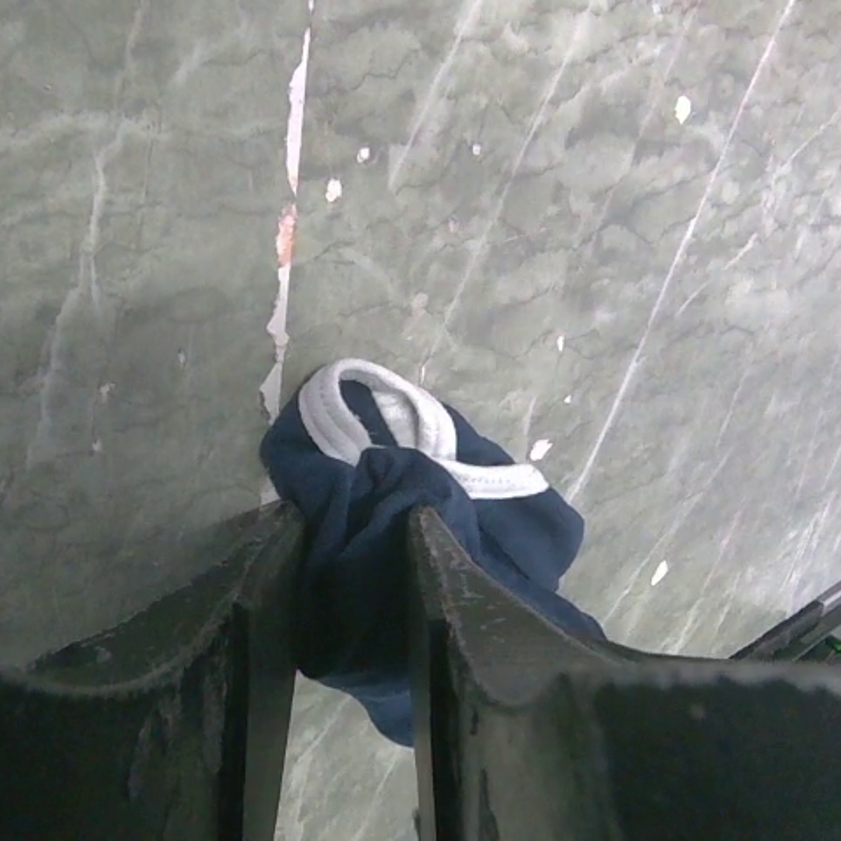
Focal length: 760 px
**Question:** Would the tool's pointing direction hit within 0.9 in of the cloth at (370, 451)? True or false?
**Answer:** True.

